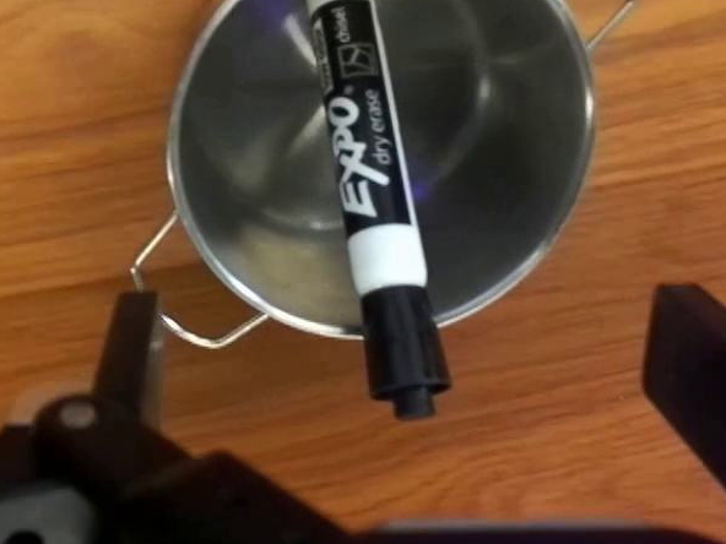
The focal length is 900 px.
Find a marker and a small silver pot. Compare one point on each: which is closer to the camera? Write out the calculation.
Marker: at (406, 365), depth ≈ 19.9 cm
Small silver pot: at (493, 83), depth ≈ 25.2 cm
Comparison: 19.9 < 25.2
Closer to the camera: marker
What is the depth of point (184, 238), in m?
0.278
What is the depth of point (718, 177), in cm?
28.3
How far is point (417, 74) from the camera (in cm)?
26.0
